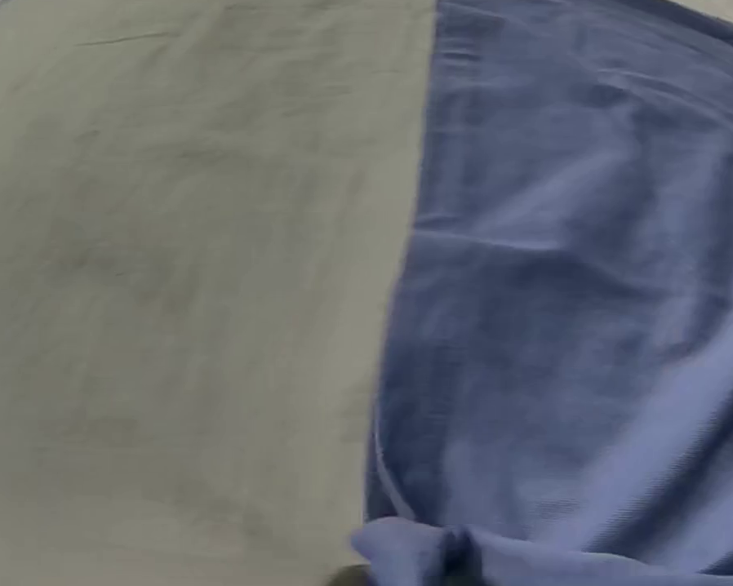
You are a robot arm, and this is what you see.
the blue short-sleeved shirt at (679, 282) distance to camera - 14.1 cm
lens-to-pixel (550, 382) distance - 12.8 cm
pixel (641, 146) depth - 18.1 cm
